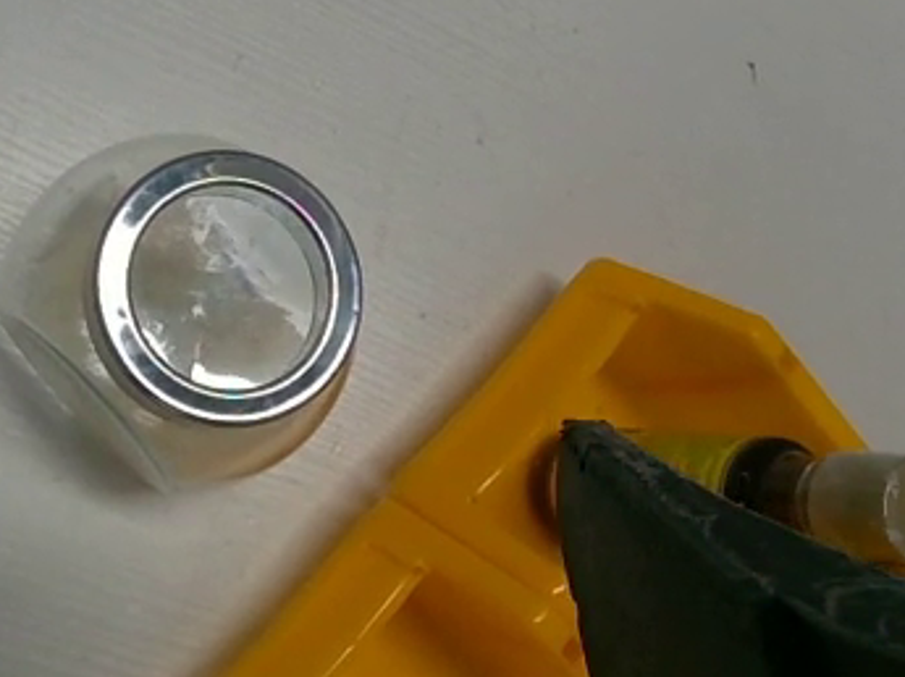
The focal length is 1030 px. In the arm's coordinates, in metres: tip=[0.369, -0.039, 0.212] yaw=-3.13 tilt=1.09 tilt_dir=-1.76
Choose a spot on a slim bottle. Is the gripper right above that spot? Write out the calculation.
Slim bottle: at (848, 497)
Going straight down, the gripper lands at: (68, 470)
Error right in the picture ~ 0.172 m
Error up in the picture ~ -0.007 m
Picture right, in the arm's axes = (cos(yaw), sin(yaw)) = (cos(-3.13), sin(-3.13)) = (-1.000, -0.012)
Picture up, in the arm's axes = (-sin(yaw), cos(yaw)) = (0.012, -1.000)
Move = error right * picture right + error up * picture up = 0.172 * (-1.000, -0.012) + (-0.007) * (0.012, -1.000) = (-0.172, 0.005) m
Target = tip + move = (0.369, -0.039) + (-0.172, 0.005) = (0.197, -0.034) m
Length of the move = sqrt((-0.172)**2 + 0.005**2) = 0.172 m
Lined up (within 0.02 m)? 0.172 >= 0.02, so no
